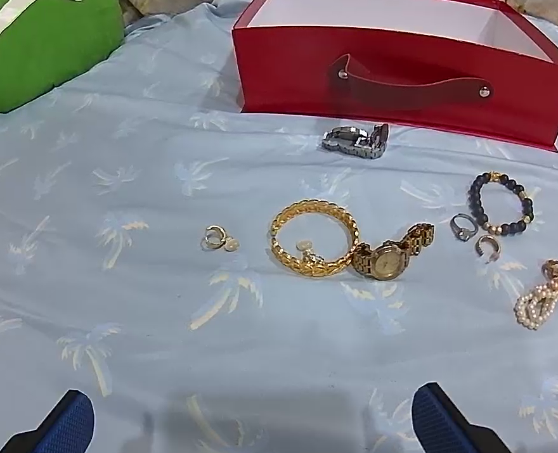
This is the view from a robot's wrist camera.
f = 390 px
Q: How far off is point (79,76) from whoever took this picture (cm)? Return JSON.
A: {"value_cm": 52.5}
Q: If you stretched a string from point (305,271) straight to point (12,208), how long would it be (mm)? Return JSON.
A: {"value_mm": 280}
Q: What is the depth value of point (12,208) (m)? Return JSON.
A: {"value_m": 0.307}
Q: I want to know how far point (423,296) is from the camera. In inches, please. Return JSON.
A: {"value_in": 8.5}
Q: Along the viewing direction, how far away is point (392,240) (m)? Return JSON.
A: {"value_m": 0.247}
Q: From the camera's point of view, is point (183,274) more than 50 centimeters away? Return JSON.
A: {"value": false}
